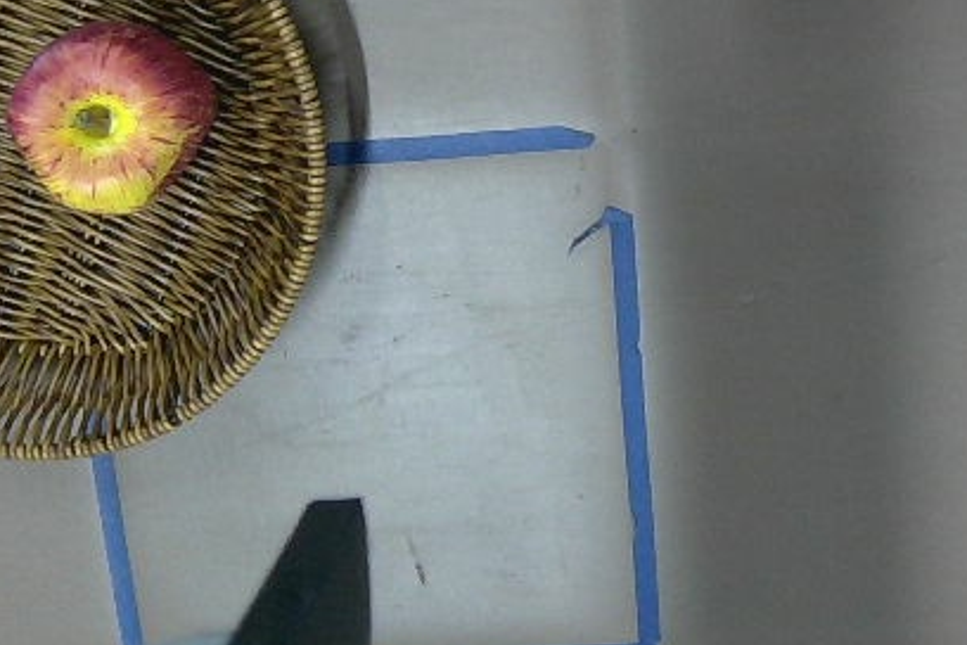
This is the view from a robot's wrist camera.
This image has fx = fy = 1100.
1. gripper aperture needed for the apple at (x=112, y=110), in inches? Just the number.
2.6
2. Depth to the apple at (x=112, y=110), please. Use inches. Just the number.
15.5
